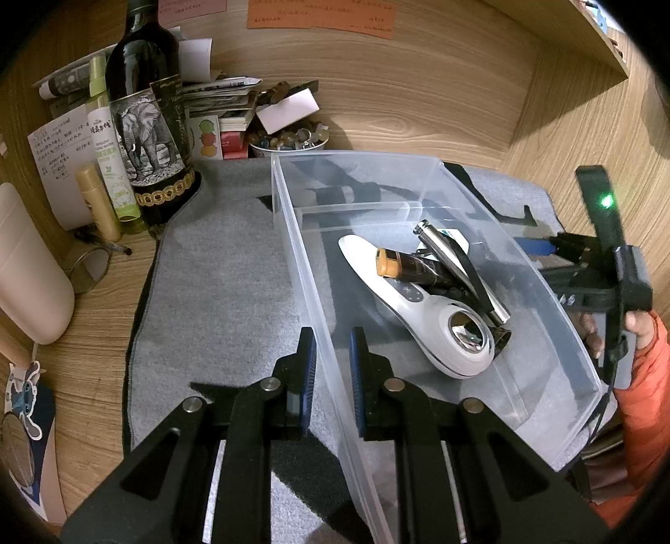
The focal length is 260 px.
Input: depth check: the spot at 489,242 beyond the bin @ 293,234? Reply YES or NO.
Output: YES
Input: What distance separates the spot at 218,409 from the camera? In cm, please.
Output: 6.8 cm
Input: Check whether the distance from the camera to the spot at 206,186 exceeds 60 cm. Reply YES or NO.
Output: NO
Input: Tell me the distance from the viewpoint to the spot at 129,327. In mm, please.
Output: 165 mm
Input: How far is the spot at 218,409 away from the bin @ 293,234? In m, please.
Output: 0.094 m
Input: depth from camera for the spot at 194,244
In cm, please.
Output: 21.4 cm
